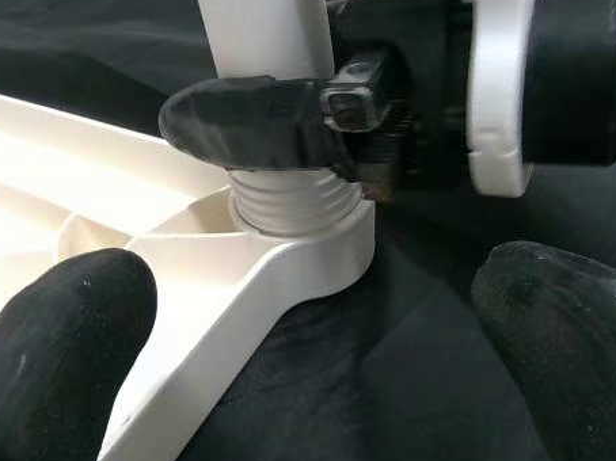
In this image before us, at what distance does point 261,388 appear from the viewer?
165mm

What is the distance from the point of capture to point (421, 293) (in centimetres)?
18.2

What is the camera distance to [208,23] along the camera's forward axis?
0.504 ft

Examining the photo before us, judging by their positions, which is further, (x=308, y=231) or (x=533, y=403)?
(x=308, y=231)

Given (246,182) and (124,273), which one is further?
(246,182)

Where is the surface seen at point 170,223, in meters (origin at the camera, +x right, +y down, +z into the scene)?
(-0.051, -0.003, 0.200)

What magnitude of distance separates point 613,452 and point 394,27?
96mm

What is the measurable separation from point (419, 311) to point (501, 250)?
8.3 centimetres

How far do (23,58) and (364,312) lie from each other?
0.289 m

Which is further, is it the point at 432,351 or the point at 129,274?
the point at 432,351

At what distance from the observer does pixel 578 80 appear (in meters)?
0.117

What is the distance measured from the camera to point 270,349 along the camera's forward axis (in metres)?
0.175

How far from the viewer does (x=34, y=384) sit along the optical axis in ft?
0.197

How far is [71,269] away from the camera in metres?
0.080

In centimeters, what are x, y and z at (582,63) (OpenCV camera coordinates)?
(5.5, -3.4, 11.6)

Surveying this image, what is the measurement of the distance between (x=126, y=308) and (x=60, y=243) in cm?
14.3

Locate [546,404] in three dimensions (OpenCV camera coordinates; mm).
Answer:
(34, 25, 81)

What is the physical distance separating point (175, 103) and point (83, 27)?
24.8 centimetres

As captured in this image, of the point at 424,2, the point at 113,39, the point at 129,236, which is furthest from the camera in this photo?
the point at 113,39

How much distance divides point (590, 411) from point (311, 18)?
11.9 centimetres

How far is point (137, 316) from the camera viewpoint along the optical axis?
8.9 cm

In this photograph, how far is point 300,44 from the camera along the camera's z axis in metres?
0.152

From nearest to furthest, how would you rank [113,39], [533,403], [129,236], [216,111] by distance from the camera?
[533,403]
[216,111]
[129,236]
[113,39]
